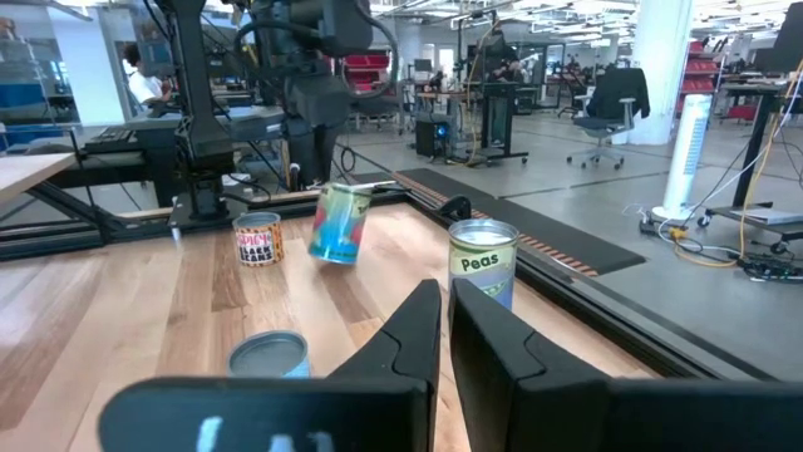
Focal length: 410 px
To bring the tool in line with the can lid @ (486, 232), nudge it right.
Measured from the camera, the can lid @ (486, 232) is 396 mm away.
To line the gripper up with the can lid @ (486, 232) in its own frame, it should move 63 mm right and 86 mm down.
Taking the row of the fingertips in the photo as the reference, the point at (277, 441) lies below it.
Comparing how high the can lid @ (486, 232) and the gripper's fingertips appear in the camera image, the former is higher.
